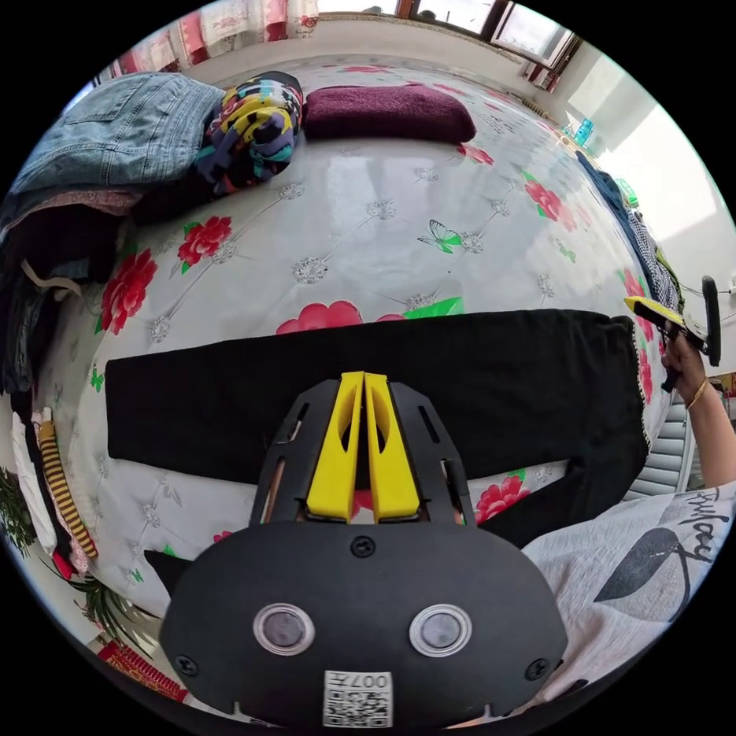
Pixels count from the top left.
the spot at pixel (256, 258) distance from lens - 22.2 cm
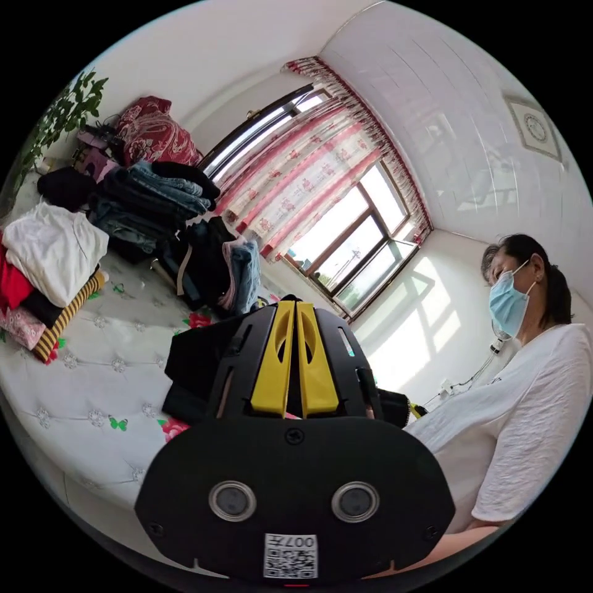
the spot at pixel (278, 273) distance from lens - 233.8 cm
